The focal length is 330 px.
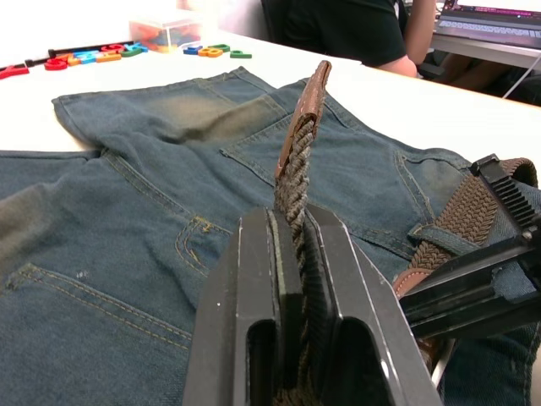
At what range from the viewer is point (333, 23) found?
809mm

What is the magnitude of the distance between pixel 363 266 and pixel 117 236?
0.194 m

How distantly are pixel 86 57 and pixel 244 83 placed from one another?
27.8 cm

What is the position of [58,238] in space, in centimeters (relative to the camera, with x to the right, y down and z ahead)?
(-13.3, 2.3, 21.1)

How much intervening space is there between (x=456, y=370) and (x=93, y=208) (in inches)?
9.47

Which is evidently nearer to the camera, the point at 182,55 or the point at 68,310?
the point at 68,310

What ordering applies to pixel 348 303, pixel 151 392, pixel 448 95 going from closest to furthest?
pixel 348 303
pixel 151 392
pixel 448 95

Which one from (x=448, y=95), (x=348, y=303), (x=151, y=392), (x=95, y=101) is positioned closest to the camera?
(x=348, y=303)

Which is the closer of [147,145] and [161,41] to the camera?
[147,145]

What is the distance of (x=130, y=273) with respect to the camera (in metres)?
0.198

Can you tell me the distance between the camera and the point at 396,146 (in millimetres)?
346

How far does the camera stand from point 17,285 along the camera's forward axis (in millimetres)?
182

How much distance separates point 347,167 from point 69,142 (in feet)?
0.883

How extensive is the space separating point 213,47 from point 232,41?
0.100 meters

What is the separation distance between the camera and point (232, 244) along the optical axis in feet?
0.236

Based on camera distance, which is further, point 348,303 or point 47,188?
point 47,188

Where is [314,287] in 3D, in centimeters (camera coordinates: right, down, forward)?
(0.9, 1.7, 6.6)

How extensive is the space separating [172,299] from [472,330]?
15.1 centimetres

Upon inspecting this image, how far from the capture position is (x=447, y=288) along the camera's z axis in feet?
0.489

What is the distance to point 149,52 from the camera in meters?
0.612

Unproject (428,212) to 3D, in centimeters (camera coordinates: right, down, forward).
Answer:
(12.5, 0.9, 25.8)

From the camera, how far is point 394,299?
62 mm

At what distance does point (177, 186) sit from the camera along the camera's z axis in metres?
0.263
